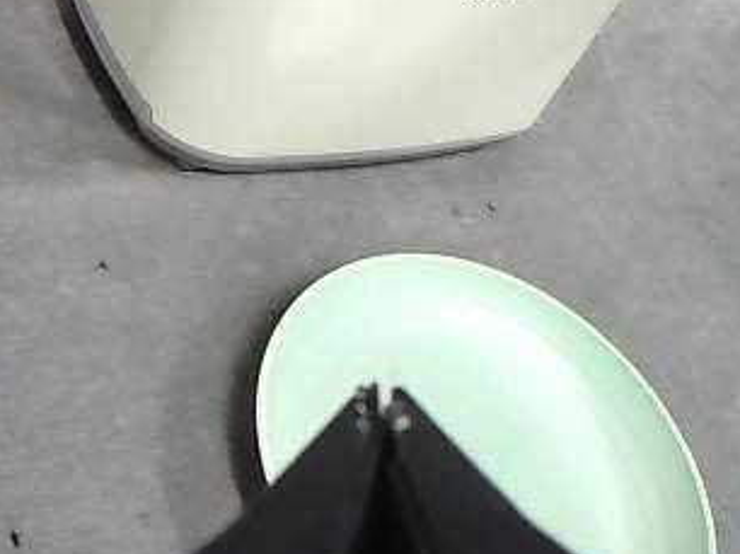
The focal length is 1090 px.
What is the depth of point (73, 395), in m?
0.403
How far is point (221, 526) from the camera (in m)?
0.393
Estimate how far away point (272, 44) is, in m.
0.444
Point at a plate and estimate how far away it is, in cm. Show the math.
Position in the image: (547, 407)
Edge pixels: (271, 334), (705, 493)
Span in the image = sqrt((705 - 271)^2 + (493 - 334)^2) = 462 px
Actual span ≈ 19.8 cm
Depth = focal length * actual span / span in the image = 1090 * 19.8 / 462 = 46.7 cm
